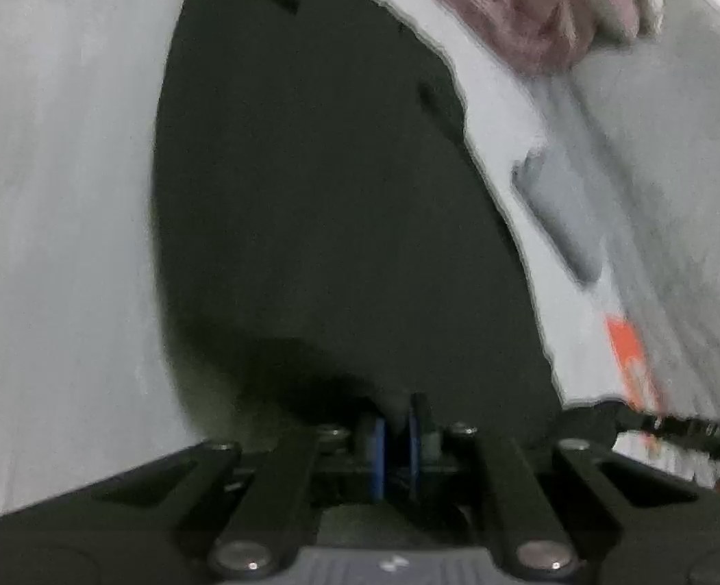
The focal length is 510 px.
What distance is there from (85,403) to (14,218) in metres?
0.07

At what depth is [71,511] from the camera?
0.07 metres

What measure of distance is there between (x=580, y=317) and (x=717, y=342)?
15.26 inches

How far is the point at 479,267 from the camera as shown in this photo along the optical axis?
431 mm

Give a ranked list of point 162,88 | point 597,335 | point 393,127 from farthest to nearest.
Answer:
point 597,335, point 393,127, point 162,88

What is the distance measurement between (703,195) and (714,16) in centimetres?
62.0

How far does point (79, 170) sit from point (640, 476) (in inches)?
8.13

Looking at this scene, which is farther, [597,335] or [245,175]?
[597,335]

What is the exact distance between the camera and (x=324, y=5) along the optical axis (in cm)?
44.1

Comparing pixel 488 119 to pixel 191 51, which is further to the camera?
pixel 488 119

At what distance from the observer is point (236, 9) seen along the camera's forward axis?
0.31 m

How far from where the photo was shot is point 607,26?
1.08 meters

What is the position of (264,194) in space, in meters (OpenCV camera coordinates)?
(-0.049, -0.050, 0.258)

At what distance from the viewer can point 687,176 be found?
0.92 m

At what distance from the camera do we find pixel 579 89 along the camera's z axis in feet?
3.71

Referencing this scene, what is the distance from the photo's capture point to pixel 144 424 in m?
0.16

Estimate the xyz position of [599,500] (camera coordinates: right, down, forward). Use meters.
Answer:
(0.037, 0.033, 0.069)

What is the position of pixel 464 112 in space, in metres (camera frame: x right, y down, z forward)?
(0.130, -0.228, 0.614)

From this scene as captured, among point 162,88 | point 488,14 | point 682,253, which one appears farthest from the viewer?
point 488,14

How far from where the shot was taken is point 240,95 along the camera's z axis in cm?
27.7

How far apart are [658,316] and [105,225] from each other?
3.124ft

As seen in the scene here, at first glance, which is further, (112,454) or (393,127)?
(393,127)

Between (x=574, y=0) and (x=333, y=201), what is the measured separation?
1086 millimetres
